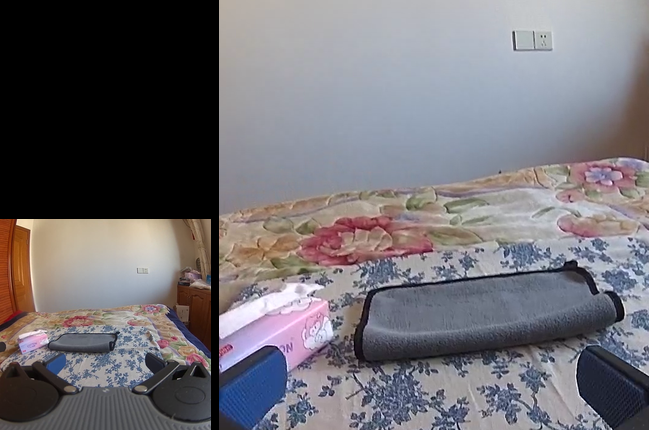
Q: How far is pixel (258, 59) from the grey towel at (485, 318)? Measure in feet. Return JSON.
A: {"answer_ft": 5.3}
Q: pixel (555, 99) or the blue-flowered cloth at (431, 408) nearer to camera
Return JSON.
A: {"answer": "blue-flowered cloth at (431, 408)"}
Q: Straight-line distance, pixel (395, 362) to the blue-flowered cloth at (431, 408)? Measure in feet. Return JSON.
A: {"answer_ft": 0.3}
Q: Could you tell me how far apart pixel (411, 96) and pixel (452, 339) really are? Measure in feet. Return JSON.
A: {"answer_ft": 4.9}
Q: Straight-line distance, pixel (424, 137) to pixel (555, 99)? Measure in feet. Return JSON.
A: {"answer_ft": 2.0}
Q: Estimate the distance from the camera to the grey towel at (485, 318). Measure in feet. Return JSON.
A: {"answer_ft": 1.7}
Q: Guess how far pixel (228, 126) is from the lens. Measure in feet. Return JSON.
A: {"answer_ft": 5.8}
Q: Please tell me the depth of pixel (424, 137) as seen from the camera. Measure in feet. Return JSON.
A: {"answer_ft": 6.2}
